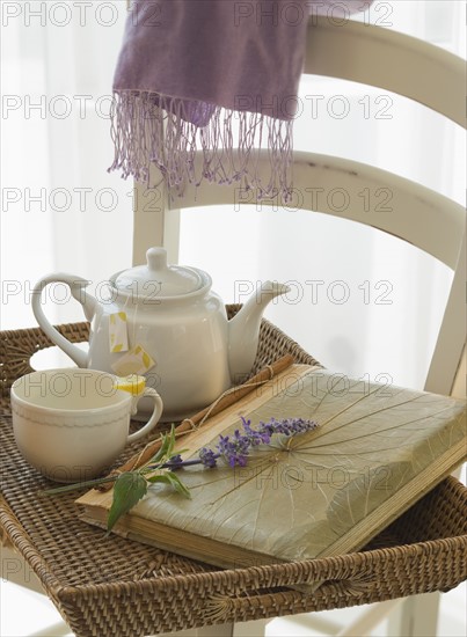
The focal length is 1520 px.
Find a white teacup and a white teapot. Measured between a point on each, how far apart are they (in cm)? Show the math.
White teacup: pixel (74, 420), depth: about 122.4 cm
White teapot: pixel (165, 331), depth: about 134.4 cm
Difference in the image plane: about 9.8 cm
Depth difference = 134.4 - 122.4 = 12.0 cm
Total distance = sqrt(difference in the image plane^2 + depth difference^2) = sqrt(9.8^2 + 12.0^2) = 15.5 cm
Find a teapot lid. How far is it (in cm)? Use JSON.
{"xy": [159, 277], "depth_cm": 136.5}
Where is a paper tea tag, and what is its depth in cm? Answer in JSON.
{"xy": [133, 363], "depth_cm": 135.1}
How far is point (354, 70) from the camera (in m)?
1.428
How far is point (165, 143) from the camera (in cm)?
153.8
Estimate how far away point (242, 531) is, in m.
1.138
